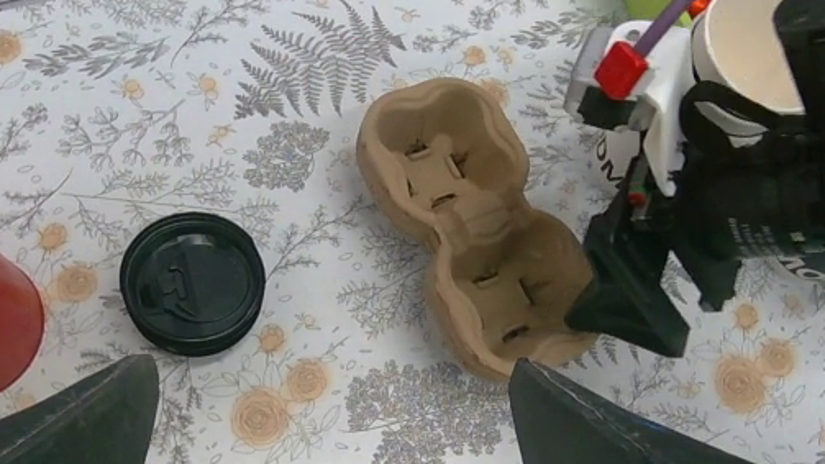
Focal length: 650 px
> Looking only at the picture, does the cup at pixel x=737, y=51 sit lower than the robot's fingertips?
no
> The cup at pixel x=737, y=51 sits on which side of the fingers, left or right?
right
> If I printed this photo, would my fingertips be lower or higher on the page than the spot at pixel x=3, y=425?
higher
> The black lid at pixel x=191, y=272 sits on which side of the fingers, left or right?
left
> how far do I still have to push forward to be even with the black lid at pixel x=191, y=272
20.4 centimeters
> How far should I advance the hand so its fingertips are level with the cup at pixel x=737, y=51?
27.1 centimeters
